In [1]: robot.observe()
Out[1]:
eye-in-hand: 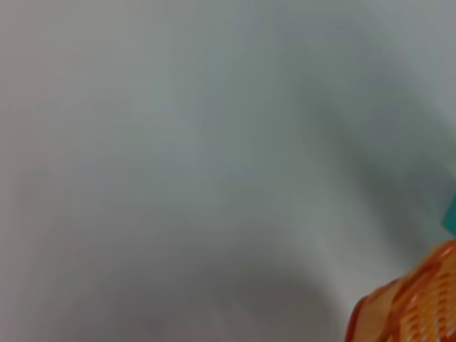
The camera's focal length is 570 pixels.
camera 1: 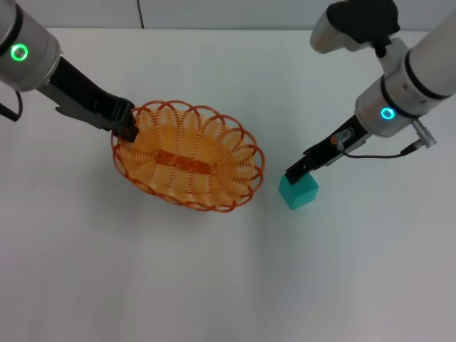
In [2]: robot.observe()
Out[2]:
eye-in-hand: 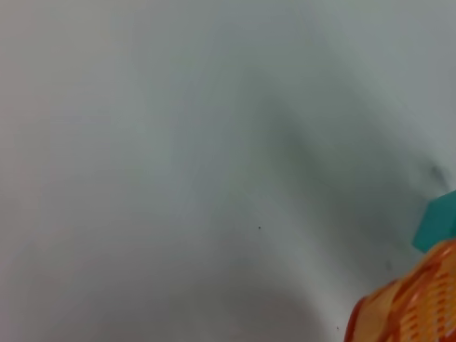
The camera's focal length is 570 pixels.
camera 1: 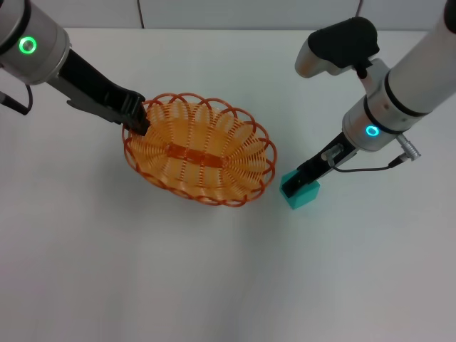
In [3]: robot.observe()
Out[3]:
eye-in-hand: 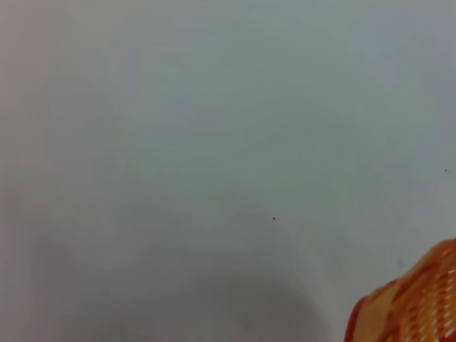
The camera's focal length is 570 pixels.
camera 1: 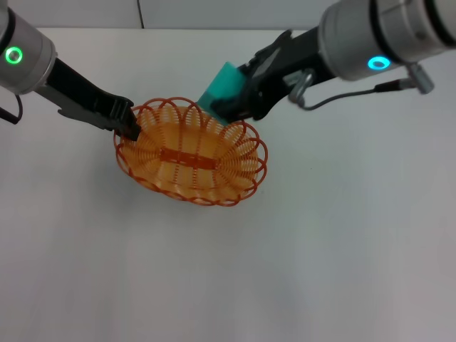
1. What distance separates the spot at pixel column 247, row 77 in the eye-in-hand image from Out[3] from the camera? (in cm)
32.4 centimetres
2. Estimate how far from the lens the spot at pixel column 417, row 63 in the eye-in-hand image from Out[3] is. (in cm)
35.3 centimetres
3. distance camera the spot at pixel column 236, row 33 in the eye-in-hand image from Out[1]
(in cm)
32.7 centimetres
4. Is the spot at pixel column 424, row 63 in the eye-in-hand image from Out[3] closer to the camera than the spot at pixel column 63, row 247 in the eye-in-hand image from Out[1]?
nope
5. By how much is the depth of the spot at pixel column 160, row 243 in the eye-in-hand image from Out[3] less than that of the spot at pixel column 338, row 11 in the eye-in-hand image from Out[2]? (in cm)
4.9 centimetres
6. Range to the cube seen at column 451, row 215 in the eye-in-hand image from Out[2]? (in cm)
31.7 centimetres
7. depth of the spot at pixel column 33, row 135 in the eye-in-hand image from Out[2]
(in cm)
30.0 centimetres
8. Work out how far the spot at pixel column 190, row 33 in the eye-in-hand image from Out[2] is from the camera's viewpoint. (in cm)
32.6 centimetres
